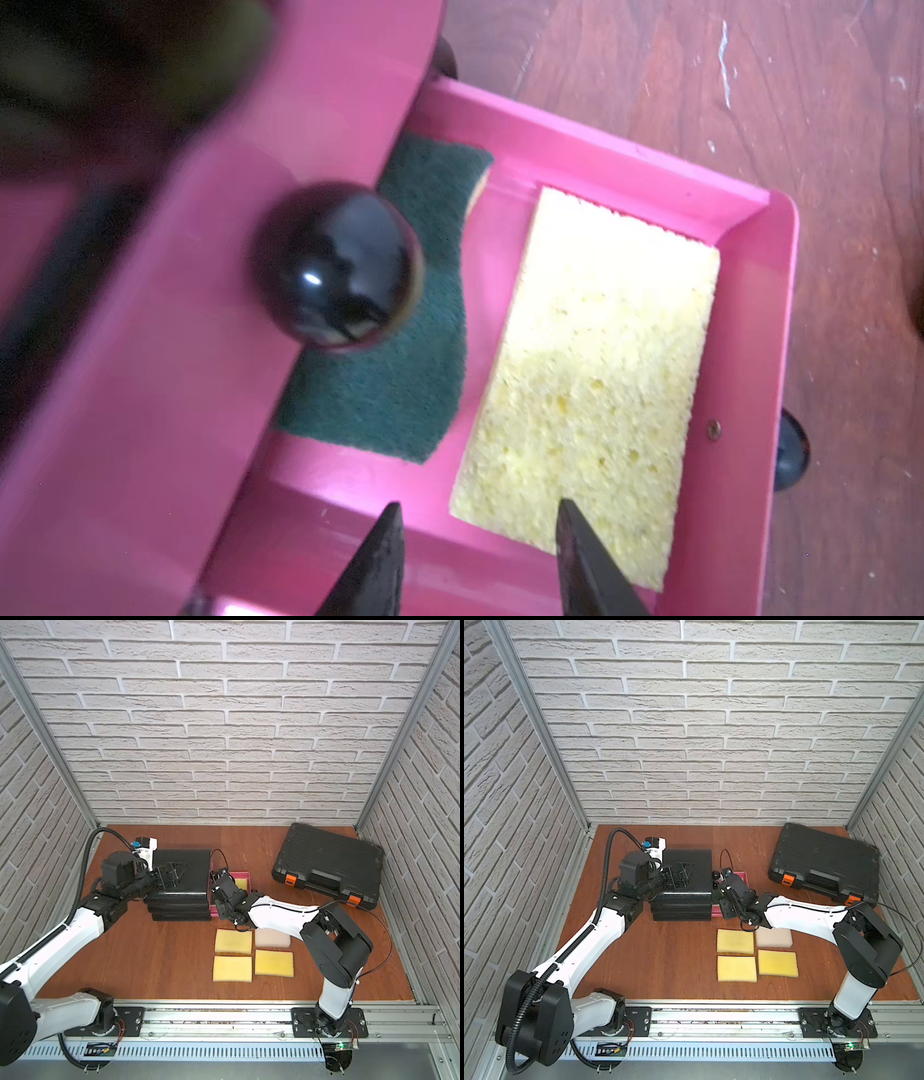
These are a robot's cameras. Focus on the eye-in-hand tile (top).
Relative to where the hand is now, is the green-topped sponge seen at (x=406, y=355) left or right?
Left, no doubt.
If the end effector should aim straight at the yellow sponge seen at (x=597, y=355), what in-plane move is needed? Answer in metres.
0.042 m to the right and 0.013 m up to line up with the yellow sponge seen at (x=597, y=355).
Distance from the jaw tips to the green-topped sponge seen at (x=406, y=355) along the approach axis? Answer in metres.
Approx. 0.044 m.
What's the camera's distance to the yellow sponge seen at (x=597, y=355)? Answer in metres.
Roughly 0.138 m.
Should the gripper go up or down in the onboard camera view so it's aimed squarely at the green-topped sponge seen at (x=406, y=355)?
Up, as the camera sees it.
